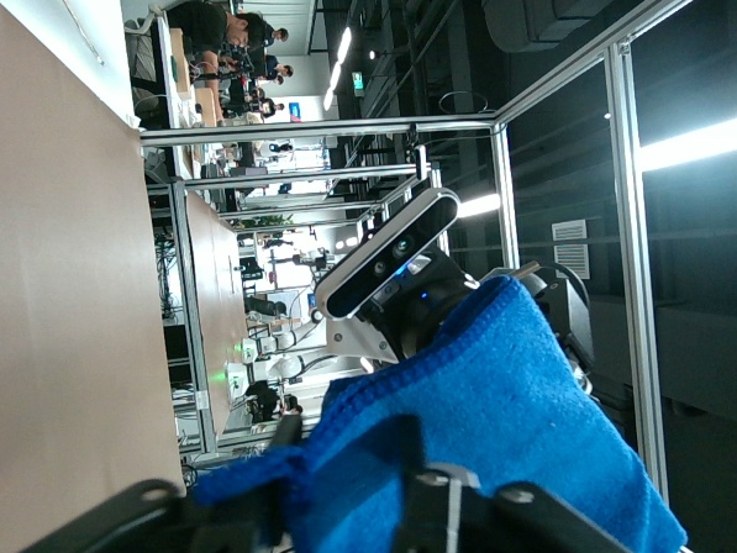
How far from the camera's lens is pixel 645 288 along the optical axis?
113.6 cm

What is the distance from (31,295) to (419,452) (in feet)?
2.647

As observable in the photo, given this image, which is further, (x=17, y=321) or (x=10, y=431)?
(x=17, y=321)

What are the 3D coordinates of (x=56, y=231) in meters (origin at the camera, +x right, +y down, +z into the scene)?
(-0.553, -0.080, 0.855)

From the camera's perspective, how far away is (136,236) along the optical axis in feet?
4.416

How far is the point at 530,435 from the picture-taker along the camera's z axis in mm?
160

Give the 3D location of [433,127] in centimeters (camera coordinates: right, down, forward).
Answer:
(21.9, -49.6, 159.0)

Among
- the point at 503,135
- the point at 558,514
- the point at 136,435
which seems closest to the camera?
the point at 558,514

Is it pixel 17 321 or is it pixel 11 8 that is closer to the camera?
pixel 17 321

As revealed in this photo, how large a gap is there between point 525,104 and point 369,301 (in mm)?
1343

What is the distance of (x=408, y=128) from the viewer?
1.584 m

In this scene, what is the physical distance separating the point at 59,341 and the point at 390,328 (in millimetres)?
733

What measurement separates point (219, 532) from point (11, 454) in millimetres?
725

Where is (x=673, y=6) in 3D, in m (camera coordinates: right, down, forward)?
(0.610, -0.539, 0.936)

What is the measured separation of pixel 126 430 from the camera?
1.063 metres

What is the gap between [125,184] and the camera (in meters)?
1.303

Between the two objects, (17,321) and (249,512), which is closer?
(249,512)

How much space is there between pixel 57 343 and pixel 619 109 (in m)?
1.250

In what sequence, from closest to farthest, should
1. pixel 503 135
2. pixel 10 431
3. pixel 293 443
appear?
pixel 293 443 < pixel 10 431 < pixel 503 135

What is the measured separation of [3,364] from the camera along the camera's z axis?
646mm

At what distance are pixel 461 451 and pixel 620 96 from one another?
3.908ft

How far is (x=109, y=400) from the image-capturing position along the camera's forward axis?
0.989 meters

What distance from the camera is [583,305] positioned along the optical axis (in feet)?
1.018
